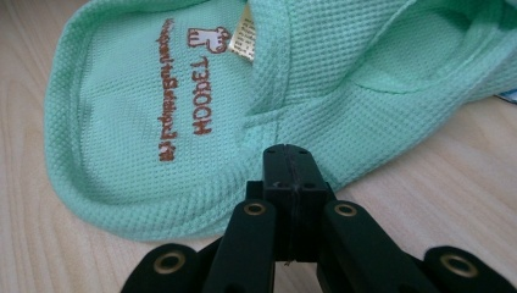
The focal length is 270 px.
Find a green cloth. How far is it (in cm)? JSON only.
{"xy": [367, 70], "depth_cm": 10.3}
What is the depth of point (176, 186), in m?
0.105
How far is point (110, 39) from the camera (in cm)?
16.2
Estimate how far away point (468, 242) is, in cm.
9.7
